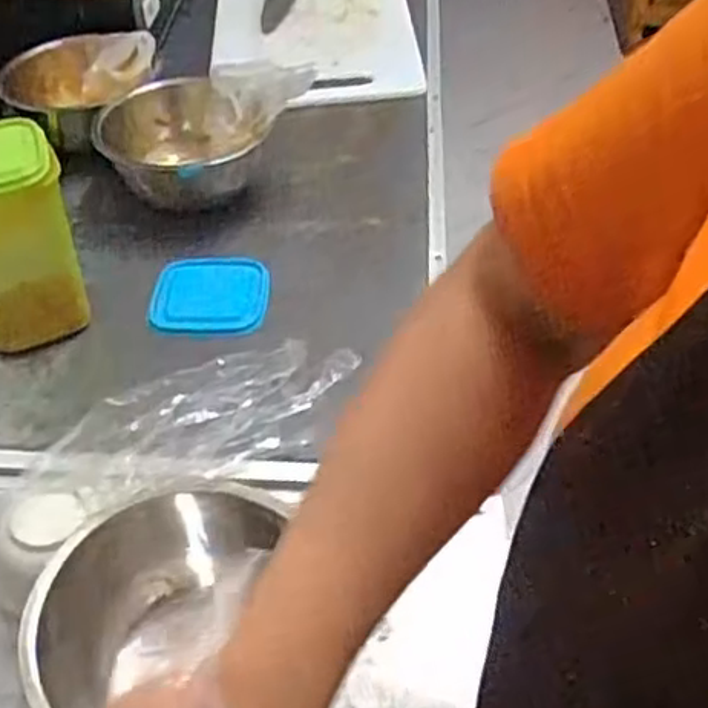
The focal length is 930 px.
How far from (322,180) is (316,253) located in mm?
106

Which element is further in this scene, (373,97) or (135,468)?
(373,97)

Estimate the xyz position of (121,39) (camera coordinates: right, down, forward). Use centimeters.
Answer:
(-24.0, -32.5, 94.3)

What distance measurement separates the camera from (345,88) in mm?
1032

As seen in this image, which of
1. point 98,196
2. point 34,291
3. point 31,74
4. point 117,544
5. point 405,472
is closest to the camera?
point 405,472

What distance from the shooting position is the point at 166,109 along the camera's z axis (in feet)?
2.95

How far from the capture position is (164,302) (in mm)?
767

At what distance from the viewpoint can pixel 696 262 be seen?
266 mm

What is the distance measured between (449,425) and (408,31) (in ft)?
2.96

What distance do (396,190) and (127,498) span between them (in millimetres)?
451

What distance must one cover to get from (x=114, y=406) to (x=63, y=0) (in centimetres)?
65.2

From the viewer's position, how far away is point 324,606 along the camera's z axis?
0.37m

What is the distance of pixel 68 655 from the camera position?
0.52m

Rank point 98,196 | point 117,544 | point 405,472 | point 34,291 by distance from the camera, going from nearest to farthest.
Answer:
1. point 405,472
2. point 117,544
3. point 34,291
4. point 98,196

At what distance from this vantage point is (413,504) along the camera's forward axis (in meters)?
0.38

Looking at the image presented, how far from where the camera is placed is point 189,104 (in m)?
0.90

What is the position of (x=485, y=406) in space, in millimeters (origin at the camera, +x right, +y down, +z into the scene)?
(54, 22, 385)

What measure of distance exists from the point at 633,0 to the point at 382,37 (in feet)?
5.00

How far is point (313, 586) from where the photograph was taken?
1.220 ft

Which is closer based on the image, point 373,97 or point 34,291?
point 34,291

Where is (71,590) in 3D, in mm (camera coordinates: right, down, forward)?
(-164, 137, 529)

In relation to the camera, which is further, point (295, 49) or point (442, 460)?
point (295, 49)

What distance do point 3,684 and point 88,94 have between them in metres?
0.57
